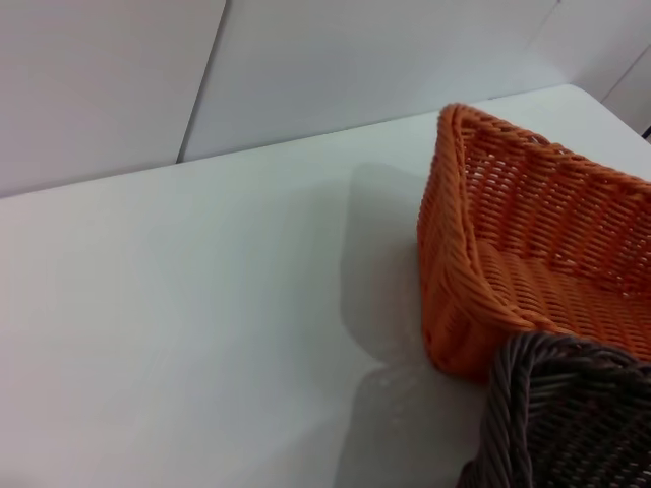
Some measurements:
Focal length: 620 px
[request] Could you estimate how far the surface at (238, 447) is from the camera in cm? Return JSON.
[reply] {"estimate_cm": 31}
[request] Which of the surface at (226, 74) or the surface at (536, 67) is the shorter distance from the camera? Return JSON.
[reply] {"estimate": "surface at (226, 74)"}
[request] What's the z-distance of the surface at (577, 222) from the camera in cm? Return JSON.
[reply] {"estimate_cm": 48}
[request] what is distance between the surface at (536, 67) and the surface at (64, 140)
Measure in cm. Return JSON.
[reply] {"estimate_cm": 54}
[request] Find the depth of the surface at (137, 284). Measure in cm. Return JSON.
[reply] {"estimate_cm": 35}
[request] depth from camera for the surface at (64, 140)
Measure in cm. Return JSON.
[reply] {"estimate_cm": 35}
